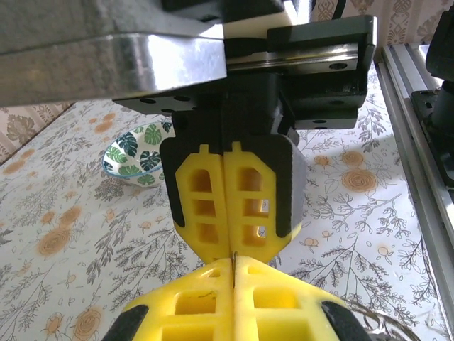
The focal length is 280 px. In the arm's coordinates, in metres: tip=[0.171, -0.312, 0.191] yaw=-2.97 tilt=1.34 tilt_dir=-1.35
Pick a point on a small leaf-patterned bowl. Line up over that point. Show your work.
Small leaf-patterned bowl: pixel (131, 159)
Where the gripper would land: (234, 272)
Gap right in the image ≈ -0.188 m
Gap up in the image ≈ 0.288 m
Image right, in the arm's axes = (cos(yaw), sin(yaw)) = (cos(-2.97), sin(-2.97)) = (-0.985, -0.171)
Image up, in the arm's axes = (-sin(yaw), cos(yaw)) = (0.171, -0.985)
Move = gap right × image right + gap up × image up = -0.188 × (-0.985, -0.171) + 0.288 × (0.171, -0.985) = (0.234, -0.252) m
New position = tip + move = (0.171, -0.312) + (0.234, -0.252) = (0.405, -0.564) m
Length of the move = √(0.234² + (-0.252)²) = 0.344 m
Lined up already (within 0.02 m)? 0.344 ≥ 0.02, so no
